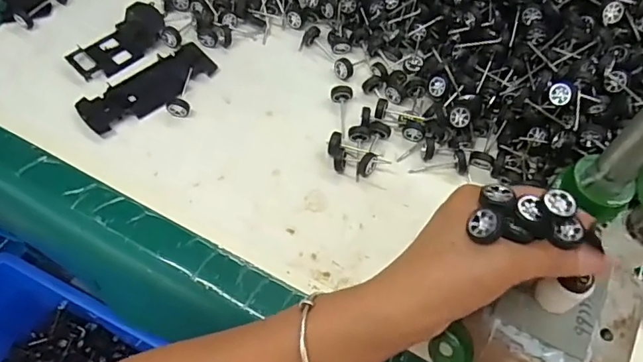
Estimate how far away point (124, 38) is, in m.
0.48
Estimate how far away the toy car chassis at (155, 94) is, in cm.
46.6
